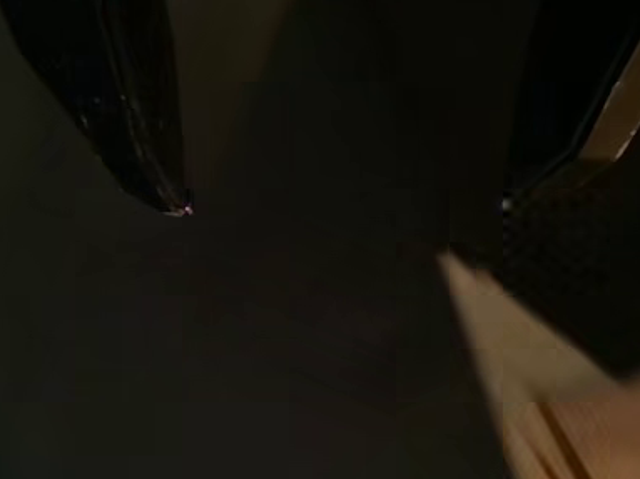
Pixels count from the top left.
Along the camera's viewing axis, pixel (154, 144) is 0.09 m out.
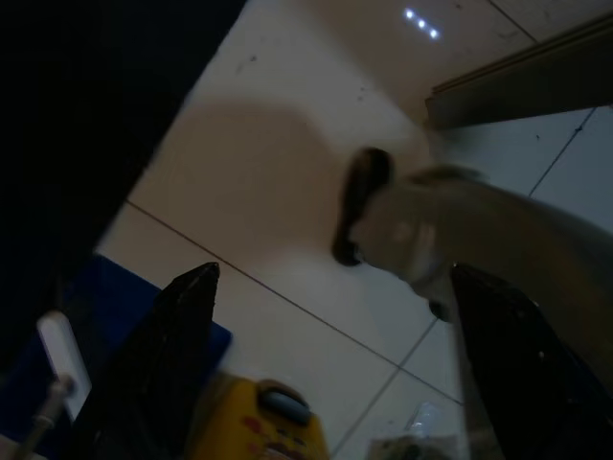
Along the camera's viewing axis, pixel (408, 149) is 0.60 m out.
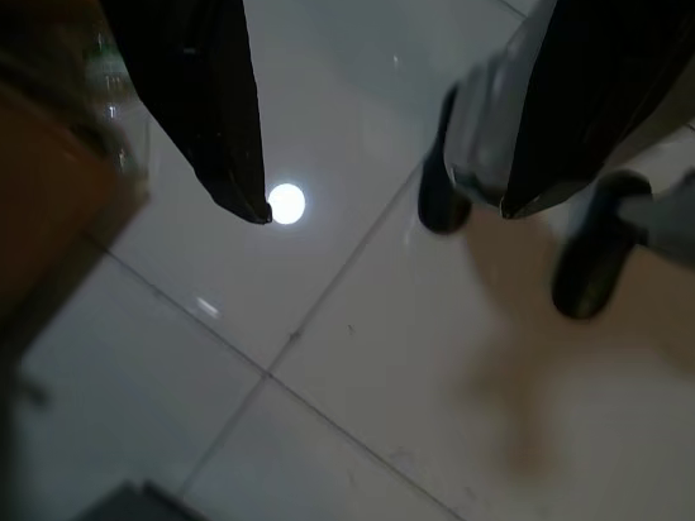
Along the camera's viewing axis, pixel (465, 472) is 0.61 m out.
